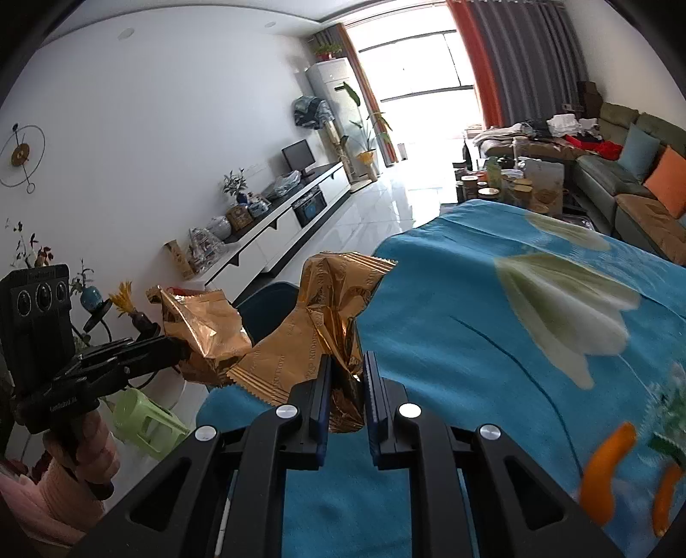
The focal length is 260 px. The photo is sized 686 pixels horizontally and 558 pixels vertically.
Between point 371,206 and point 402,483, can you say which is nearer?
point 402,483

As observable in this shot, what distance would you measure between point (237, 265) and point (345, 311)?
1.52m

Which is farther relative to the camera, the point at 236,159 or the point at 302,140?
the point at 302,140

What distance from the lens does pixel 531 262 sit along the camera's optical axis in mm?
193

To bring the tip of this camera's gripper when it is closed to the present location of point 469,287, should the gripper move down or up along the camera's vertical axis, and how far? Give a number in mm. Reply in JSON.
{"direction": "up", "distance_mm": 45}

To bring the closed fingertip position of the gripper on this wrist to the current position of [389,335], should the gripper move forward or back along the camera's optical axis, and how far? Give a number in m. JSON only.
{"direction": "forward", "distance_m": 0.060}

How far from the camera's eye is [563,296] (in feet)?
0.48

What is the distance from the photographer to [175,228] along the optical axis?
136.2 cm

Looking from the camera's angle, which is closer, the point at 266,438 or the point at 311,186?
the point at 266,438

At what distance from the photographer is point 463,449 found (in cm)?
6.4

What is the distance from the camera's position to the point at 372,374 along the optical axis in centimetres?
10.0

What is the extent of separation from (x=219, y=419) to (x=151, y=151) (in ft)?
5.84

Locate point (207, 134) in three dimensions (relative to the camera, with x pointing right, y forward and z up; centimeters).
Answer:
(-100.2, 144.5, 118.6)

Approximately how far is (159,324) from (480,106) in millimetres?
3570

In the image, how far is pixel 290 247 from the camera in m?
1.89

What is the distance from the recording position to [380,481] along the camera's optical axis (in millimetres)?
117

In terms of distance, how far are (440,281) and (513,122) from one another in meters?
3.16

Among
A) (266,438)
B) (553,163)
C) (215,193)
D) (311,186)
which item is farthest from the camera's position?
(311,186)

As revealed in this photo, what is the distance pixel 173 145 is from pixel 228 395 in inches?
72.19

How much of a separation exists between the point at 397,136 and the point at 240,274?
9.417ft

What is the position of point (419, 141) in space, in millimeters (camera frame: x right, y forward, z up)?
(1037, 3118, 2186)

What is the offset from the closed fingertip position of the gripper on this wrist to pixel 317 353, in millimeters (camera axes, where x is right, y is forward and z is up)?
(-15, 1, 9)

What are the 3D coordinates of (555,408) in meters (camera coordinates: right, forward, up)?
(0.120, 0.104, -0.063)

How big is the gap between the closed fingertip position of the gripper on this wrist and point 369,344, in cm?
6.2

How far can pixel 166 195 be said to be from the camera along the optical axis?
50.38 inches

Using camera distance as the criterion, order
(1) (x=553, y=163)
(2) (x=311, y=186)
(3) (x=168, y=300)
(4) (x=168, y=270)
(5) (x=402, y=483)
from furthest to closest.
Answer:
(2) (x=311, y=186) > (4) (x=168, y=270) > (1) (x=553, y=163) > (3) (x=168, y=300) > (5) (x=402, y=483)

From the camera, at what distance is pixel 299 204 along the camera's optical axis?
1930 mm
